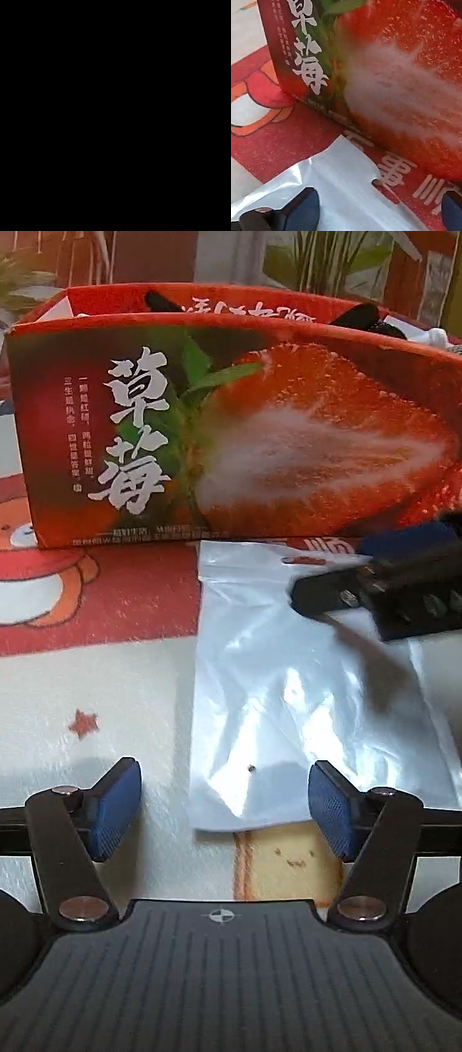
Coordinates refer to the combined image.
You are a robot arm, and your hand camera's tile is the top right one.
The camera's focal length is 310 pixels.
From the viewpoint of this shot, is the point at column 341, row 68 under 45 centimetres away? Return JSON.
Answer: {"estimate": true}
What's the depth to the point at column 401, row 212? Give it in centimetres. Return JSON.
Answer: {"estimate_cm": 16.2}
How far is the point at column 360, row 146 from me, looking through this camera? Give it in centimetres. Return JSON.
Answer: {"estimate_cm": 22.0}
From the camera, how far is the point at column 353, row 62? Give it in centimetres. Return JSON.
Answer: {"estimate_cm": 18.2}
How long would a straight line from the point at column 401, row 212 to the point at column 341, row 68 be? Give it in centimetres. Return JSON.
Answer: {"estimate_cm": 9.5}
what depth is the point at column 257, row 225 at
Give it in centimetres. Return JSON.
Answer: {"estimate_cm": 8.6}
